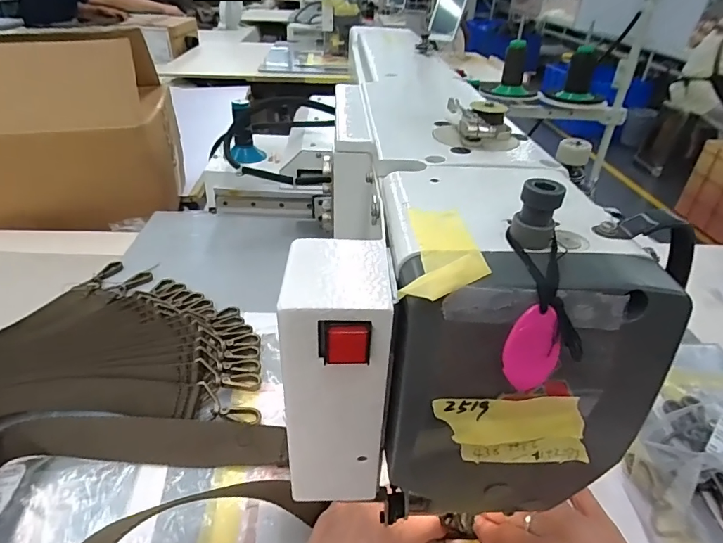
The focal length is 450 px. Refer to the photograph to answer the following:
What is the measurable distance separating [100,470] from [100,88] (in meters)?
0.558

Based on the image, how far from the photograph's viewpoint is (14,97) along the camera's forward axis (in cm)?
65.3

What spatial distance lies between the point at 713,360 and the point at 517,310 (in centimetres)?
49.8

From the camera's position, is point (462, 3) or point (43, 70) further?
point (462, 3)

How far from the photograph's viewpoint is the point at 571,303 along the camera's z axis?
165 mm

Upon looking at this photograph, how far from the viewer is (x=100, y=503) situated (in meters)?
0.342

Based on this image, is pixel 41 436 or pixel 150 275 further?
pixel 150 275

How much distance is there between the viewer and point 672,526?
32.7 cm

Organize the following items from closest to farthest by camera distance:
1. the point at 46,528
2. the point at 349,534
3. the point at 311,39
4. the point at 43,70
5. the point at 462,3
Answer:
the point at 349,534, the point at 46,528, the point at 43,70, the point at 462,3, the point at 311,39

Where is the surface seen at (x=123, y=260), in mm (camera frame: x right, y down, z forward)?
(-324, -15, 612)

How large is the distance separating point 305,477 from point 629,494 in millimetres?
291

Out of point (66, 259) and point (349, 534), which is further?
point (66, 259)

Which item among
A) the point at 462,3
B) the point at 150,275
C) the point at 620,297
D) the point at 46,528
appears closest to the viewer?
the point at 620,297

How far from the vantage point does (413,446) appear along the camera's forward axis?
19.5cm

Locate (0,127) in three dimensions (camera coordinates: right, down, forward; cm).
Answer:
(-52.7, -21.0, 65.7)

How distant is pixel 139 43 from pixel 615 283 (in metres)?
0.893

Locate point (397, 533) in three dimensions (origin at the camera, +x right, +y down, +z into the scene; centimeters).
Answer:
(2.3, 16.3, 28.1)

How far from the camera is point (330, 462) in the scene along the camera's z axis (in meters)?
0.215

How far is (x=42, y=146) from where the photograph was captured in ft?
2.224

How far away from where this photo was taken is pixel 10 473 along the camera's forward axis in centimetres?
35.1

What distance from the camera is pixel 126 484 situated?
35.5 cm

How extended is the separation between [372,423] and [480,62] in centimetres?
247.7

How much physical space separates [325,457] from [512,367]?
3.93 inches
